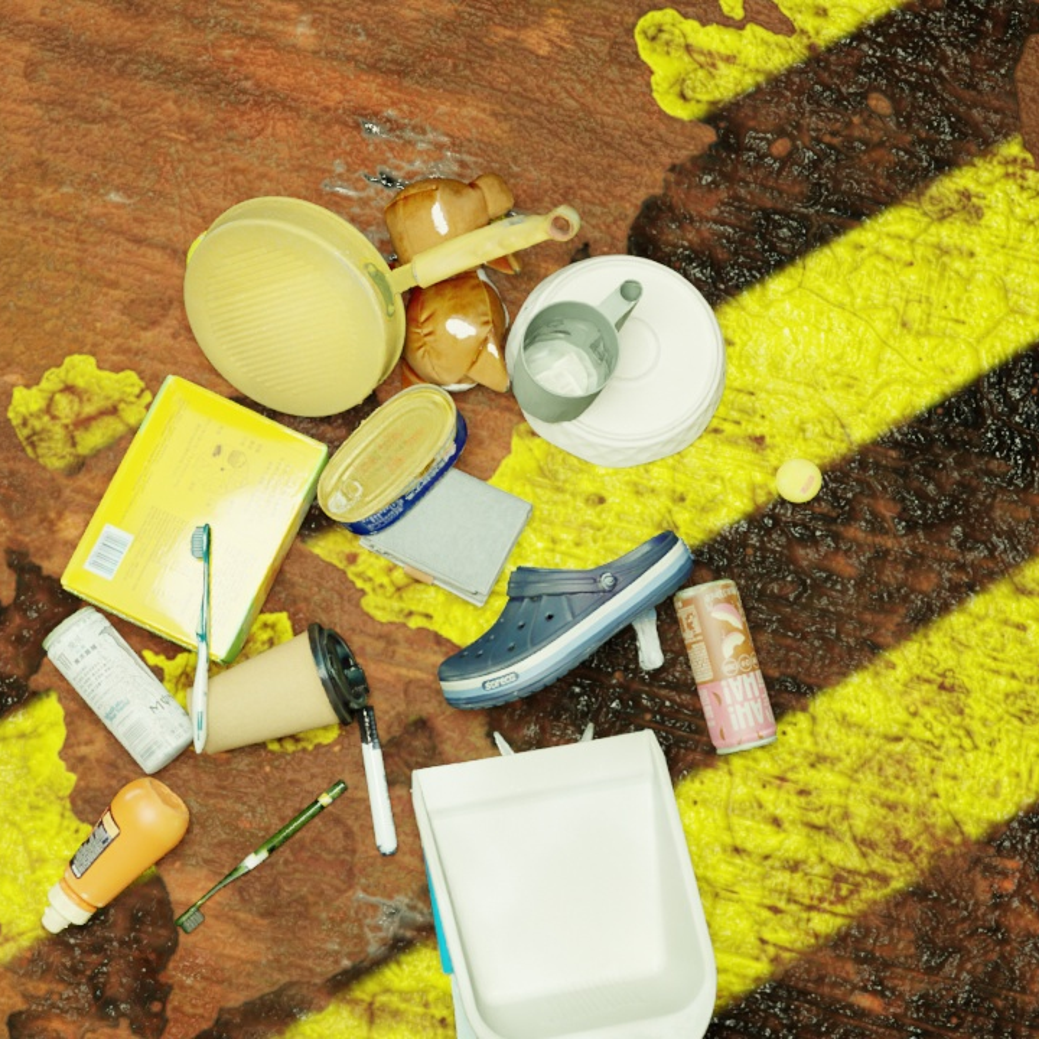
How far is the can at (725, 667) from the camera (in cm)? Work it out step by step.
Edge pixels: (702, 583), (748, 749)
Physical size parallel to the image plane ≈ 15.2 cm
Size in the image = √((748 − 702)² + (749 − 583)²) = 172 px
Focal length ≈ 1320 px
Distance from the camera = focal length × physical size ÷ size in the image = 1320 × 15.2 ÷ 172 = 116.7 cm
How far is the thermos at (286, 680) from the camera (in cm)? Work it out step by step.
Edge pixels: (206, 702), (362, 667)
Physical size parallel to the image plane ≈ 13.7 cm
Size in the image = √((362 − 206)² + (702 − 667)²) = 160 px
Distance from the camera = focal length × physical size ÷ size in the image = 1320 × 13.7 ÷ 160 = 113.0 cm
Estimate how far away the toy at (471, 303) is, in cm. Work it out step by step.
Edge pixels: (436, 176), (458, 392)
Physical size parallel to the image plane ≈ 19.5 cm
Size in the image = √((458 − 436)² + (392 − 176)²) = 217 px
Distance from the camera = focal length × physical size ÷ size in the image = 1320 × 19.5 ÷ 217 = 118.6 cm
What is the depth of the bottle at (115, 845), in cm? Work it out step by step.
Edge pixels: (42, 924), (174, 792)
Physical size parallel to the image plane ≈ 15.7 cm
Size in the image = √((174 − 42)² + (924 − 792)²) = 187 px
Distance from the camera = focal length × physical size ÷ size in the image = 1320 × 15.7 ÷ 187 = 110.8 cm
